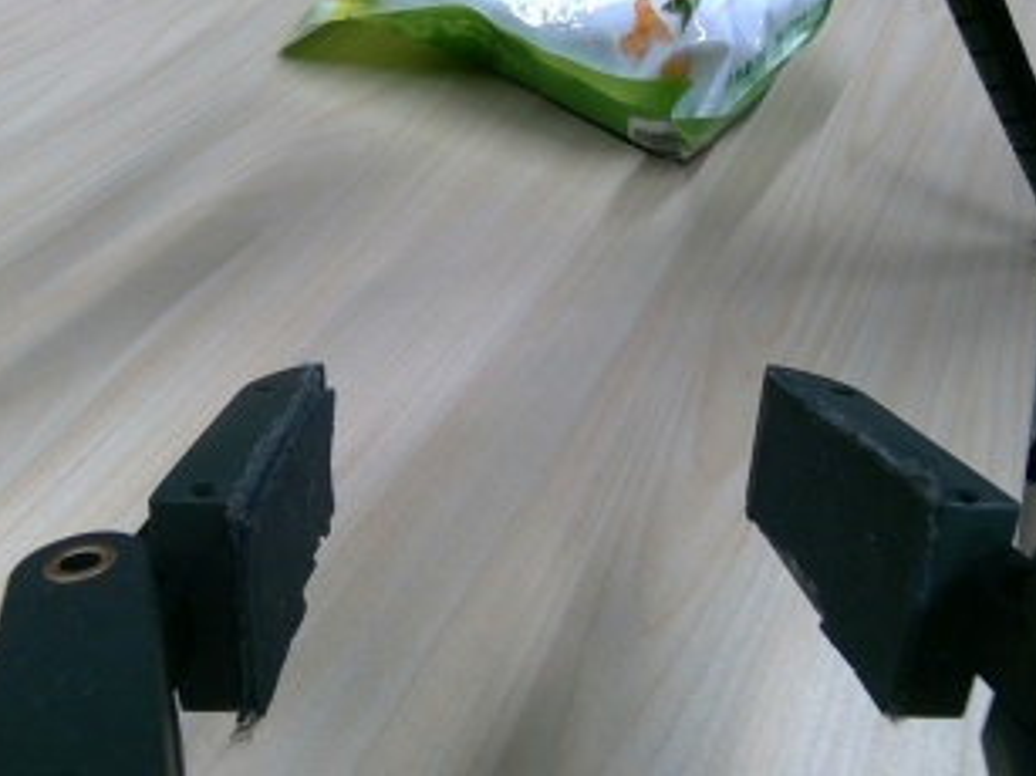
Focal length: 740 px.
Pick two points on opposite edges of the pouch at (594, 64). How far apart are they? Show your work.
Actual size ≈ 18.6 cm
Endpoints: (329, 64), (787, 64)
Apparent size = 787 - 329 = 458 px
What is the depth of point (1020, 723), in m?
0.064
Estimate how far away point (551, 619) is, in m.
0.160
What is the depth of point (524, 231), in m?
0.243
